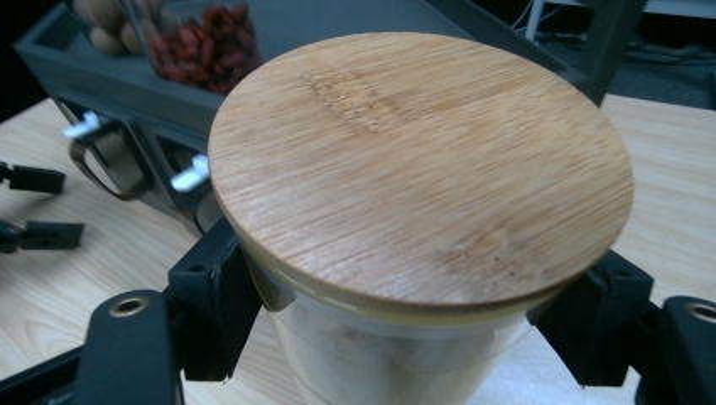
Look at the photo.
- camera proximity the tray at pixel [338, 26] vs the lid at pixel [423, 169]: The lid
- pixel [571, 124] z distance from camera: 70 millimeters
- pixel [519, 355] distance from lens: 224 millimeters
- pixel [265, 86] camera depth: 77 millimeters
- pixel [532, 56] farther than pixel [134, 299] by: 125 millimeters
- pixel [164, 206]/pixel [68, 171] farther from lens: Pixel [68, 171]
- pixel [68, 171] distance from the lid at pixel [423, 169]: 462 millimeters
